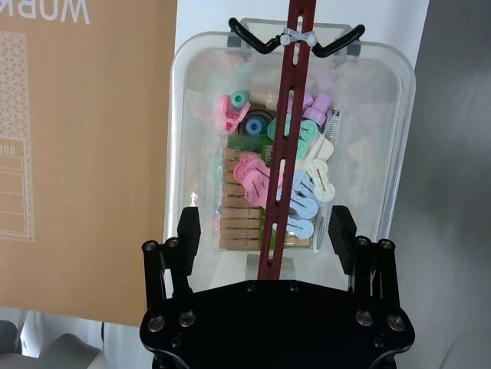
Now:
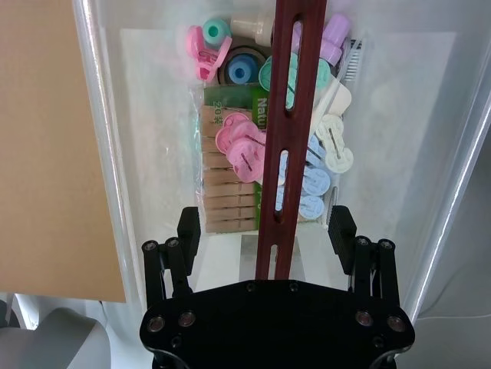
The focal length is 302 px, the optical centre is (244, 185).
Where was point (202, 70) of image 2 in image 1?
[227, 124]
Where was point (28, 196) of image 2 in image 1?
[72, 217]
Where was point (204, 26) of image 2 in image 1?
[232, 95]
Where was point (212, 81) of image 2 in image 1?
[234, 132]
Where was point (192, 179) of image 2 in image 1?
[212, 204]
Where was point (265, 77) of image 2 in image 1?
[272, 130]
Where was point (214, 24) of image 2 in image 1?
[239, 94]
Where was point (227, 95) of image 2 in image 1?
[244, 142]
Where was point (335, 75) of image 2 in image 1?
[321, 132]
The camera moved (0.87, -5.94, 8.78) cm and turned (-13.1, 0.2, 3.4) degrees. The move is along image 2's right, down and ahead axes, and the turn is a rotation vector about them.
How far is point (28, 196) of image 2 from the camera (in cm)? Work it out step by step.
In image 1: (72, 217)
Lens distortion: small
Corrected for the turn = (72, 217) rotated by (13.1, -0.2, -3.4) degrees = (71, 158)
Disparity in x = 71 - 28 = 43 px
Pixels from centre = 71 - 244 = -173 px
Depth = (focal length * move right - pixels from centre * move ahead) / disparity = (302 * 0.87 - (-173) * 8.78) / 43 = (262.74 - (-1518.94)) / 43 = 1781.68 / 43 = 41.4 cm
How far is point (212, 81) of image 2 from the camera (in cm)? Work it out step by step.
In image 1: (234, 132)
Lens distortion: small
Corrected for the turn = (234, 132) rotated by (13.1, -0.2, -3.4) degrees = (227, 57)
Disparity in y = 57 - 81 = -24 px
Pixels from centre = 57 - 185 = -128 px
Depth = (focal length * move down - pixels from centre * move ahead) / disparity = (302 * (-5.94) - (-128) * 8.78) / (-24) = (-1793.88 - (-1123.84)) / (-24) = -670.04 / (-24) = 27.9 cm
